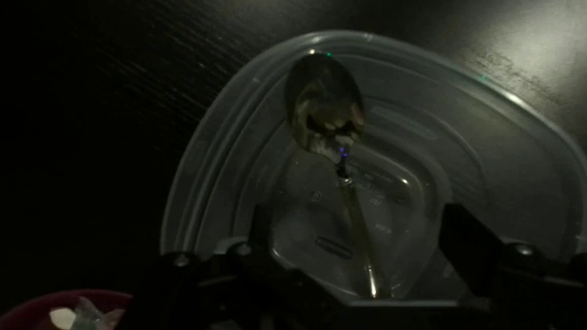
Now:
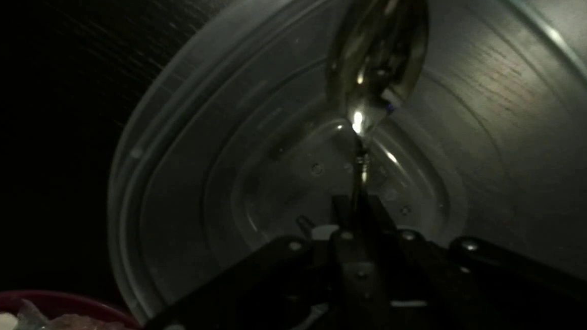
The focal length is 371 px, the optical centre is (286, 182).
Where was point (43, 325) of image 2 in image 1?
[97, 318]
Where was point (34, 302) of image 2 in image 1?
[89, 299]
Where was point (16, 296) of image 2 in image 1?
[74, 295]
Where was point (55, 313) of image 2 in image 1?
[107, 308]
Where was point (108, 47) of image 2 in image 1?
[144, 83]
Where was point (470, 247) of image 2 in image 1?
on the gripper
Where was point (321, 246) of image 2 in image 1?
on the gripper
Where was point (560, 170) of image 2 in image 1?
[535, 181]
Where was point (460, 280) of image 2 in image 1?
on the gripper
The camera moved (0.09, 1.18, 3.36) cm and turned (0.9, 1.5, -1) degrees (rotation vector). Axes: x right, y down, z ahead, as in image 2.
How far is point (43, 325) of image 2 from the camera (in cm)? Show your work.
In image 1: (97, 318)
Lens distortion: small
Corrected for the turn = (97, 318) rotated by (-0.9, -1.5, 1) degrees = (81, 323)
Disparity in x = 81 - 43 = 38 px
Pixels from centre = 81 - 286 = -205 px
Depth = (focal length * move right - pixels from centre * move ahead) / disparity = (371 * 0.09 - (-205) * 3.36) / 38 = (33.39 - (-688.8)) / 38 = 722.19 / 38 = 19.0 cm
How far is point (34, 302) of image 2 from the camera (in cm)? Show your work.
In image 1: (89, 299)
Lens distortion: small
Corrected for the turn = (89, 299) rotated by (-0.9, -1.5, 1) degrees = (73, 304)
Disparity in x = 73 - 34 = 39 px
Pixels from centre = 73 - 286 = -213 px
Depth = (focal length * move right - pixels from centre * move ahead) / disparity = (371 * 0.09 - (-213) * 3.36) / 39 = (33.39 - (-715.68)) / 39 = 749.07 / 39 = 19.2 cm
